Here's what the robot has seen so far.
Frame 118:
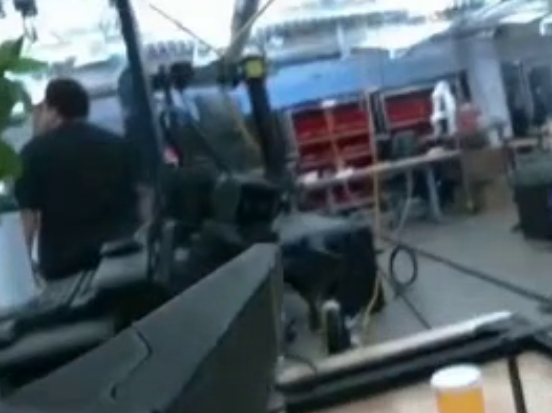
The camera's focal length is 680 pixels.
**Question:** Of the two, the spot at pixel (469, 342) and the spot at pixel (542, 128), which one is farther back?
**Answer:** The spot at pixel (542, 128).

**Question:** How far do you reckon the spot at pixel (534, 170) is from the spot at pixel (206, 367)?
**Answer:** 4.55 m.

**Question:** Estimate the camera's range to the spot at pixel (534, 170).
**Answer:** 4.29 m.

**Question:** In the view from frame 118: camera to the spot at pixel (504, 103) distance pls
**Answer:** 4.74 m.

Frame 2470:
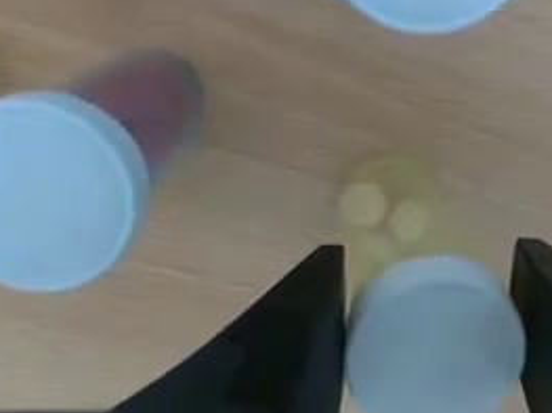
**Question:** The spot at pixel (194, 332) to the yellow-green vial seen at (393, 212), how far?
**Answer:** 0.06 m.

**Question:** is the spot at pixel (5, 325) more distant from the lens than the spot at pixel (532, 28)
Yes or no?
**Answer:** Yes.

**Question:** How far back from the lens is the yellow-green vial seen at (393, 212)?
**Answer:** 0.15 m.

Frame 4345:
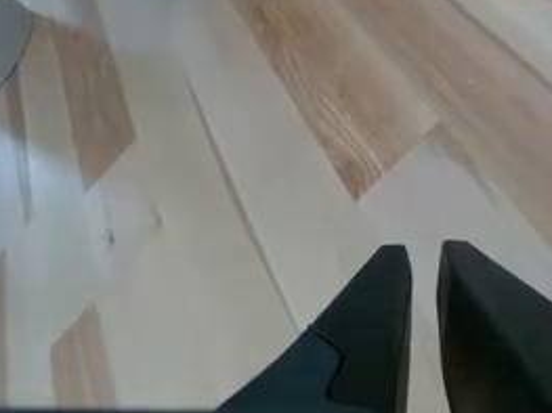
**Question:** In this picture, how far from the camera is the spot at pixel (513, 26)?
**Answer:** 0.23 m.

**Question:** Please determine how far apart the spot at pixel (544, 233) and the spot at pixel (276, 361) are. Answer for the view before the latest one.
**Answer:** 0.11 m.

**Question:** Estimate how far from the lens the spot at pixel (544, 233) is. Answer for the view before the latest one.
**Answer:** 0.15 m.

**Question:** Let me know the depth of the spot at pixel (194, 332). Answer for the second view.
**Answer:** 0.17 m.

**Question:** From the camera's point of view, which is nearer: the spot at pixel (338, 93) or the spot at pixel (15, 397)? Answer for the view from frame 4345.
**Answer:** The spot at pixel (338, 93).

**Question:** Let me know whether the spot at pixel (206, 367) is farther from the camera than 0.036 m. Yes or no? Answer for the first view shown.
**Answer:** Yes.

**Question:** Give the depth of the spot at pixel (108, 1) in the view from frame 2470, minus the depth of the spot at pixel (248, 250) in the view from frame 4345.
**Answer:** -0.14 m.

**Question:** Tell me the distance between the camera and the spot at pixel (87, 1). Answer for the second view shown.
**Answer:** 0.14 m.

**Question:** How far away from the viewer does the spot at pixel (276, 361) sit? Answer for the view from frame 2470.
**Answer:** 0.07 m.

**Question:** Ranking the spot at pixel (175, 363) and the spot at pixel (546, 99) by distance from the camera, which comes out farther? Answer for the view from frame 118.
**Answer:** The spot at pixel (546, 99).

